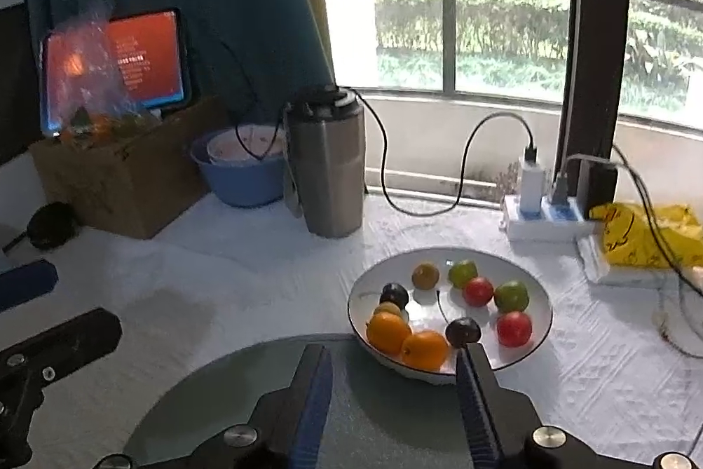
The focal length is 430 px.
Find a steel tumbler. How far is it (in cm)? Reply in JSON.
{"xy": [324, 165], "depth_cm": 47.0}
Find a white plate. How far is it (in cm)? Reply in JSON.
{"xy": [523, 280], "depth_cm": 40.0}
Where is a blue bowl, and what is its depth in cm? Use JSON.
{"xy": [241, 175], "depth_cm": 53.0}
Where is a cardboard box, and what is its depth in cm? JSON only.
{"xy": [125, 183], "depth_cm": 46.1}
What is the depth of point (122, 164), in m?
0.443
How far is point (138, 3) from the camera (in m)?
0.533
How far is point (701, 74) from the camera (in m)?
1.601
